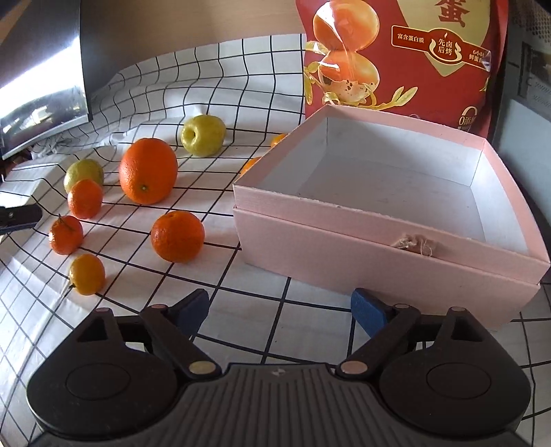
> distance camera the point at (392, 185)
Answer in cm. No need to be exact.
Its depth is about 25 centimetres.
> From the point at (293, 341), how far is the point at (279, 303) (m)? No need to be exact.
That's roughly 0.03 metres.
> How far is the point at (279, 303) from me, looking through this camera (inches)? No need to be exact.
Close to 6 inches.
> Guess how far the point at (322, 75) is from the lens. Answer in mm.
Close to 278 millimetres.
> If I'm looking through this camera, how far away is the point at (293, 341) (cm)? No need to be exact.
Somewhere near 14 centimetres.
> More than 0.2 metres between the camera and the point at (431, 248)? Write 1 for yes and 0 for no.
0
